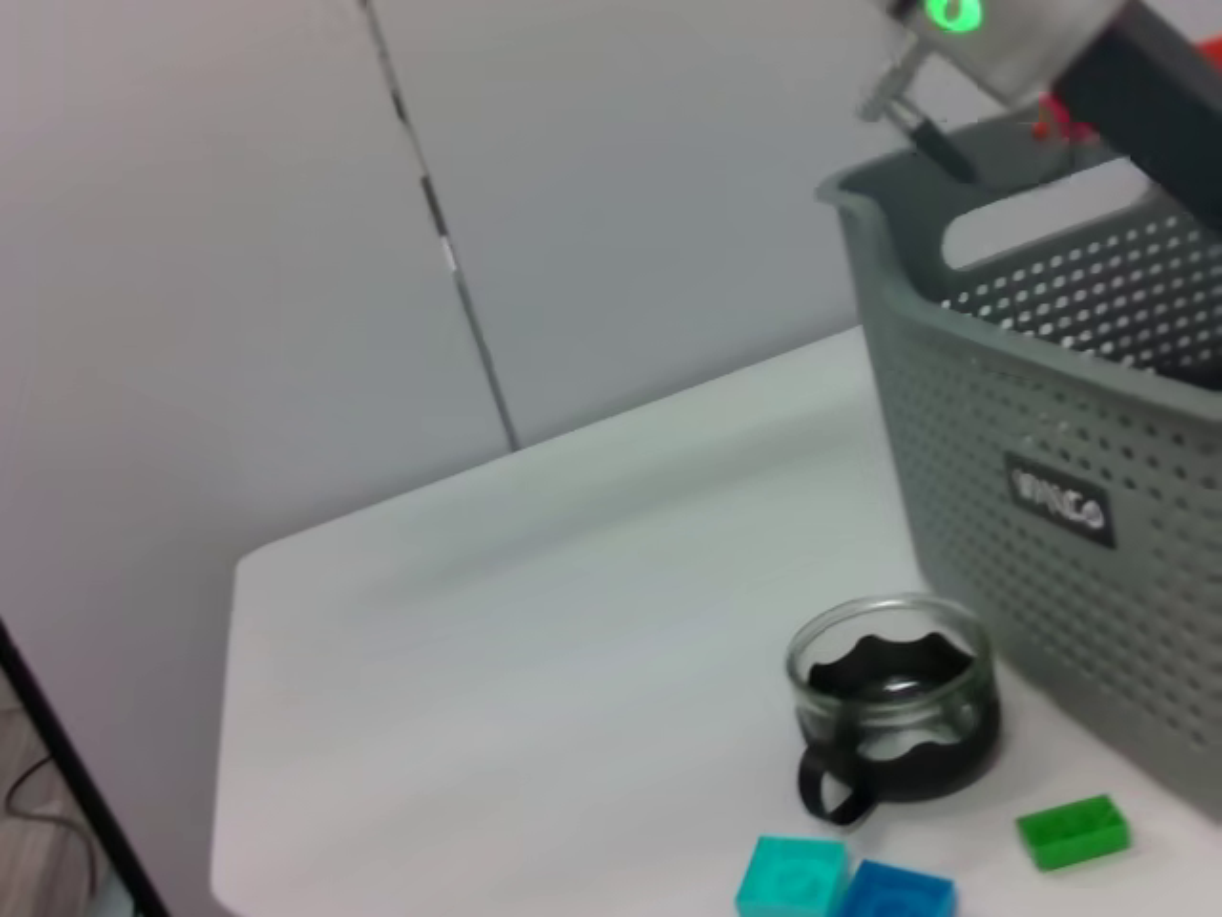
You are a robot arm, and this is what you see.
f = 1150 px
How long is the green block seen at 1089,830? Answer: I'd put the green block seen at 1089,830 at 3.2 cm.
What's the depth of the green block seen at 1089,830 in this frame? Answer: It's 37.8 cm away.
